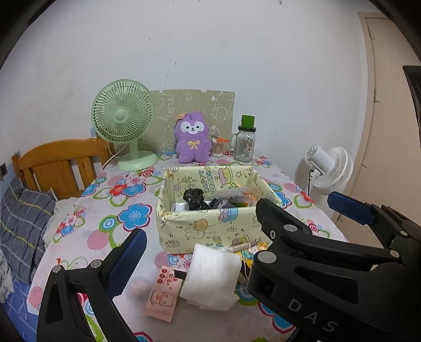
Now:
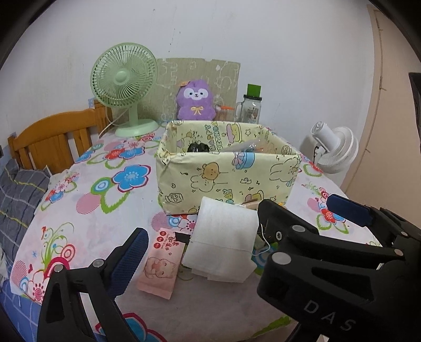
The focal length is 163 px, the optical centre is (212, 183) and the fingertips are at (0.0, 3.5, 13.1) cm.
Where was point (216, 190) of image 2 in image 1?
[207, 238]
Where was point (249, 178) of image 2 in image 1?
[234, 227]
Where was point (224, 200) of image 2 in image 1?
[214, 244]
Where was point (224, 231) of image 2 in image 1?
[212, 273]
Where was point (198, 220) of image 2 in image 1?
[192, 262]
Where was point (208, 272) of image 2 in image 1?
[199, 302]
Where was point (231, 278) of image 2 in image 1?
[218, 307]
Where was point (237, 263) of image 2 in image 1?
[223, 296]
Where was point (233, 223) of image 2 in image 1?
[219, 266]
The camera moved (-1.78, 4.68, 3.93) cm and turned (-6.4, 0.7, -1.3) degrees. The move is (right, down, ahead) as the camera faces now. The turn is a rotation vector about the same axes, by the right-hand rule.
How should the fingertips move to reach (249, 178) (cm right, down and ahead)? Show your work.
Same point in image 1: (234, 227)
Lens distortion: too large to triangulate
Depth ≈ 20.4 cm
Right of the camera = (x - centre x) * depth / focal length = (249 - 212) * 20.4 / 163 = 4.6 cm
Down from the camera = (y - centre y) * depth / focal length = (178 - 183) * 20.4 / 163 = -0.6 cm
From the fingertips = (right, down, depth) - fingertips = (4.6, -0.6, 20.4) - (0.0, 3.5, 13.1) = (4.6, -4.1, 7.3) cm
Between the fingers? no
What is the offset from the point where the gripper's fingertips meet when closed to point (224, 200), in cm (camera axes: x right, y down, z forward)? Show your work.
Same point in image 1: (214, 244)
Lens distortion: too large to triangulate
Depth ≈ 22.1 cm
Right of the camera = (x - centre x) * depth / focal length = (224 - 212) * 22.1 / 163 = 1.6 cm
Down from the camera = (y - centre y) * depth / focal length = (200 - 183) * 22.1 / 163 = 2.3 cm
From the fingertips = (right, down, depth) - fingertips = (1.6, 2.3, 22.1) - (0.0, 3.5, 13.1) = (1.6, -1.2, 9.0) cm
Between the fingers? no
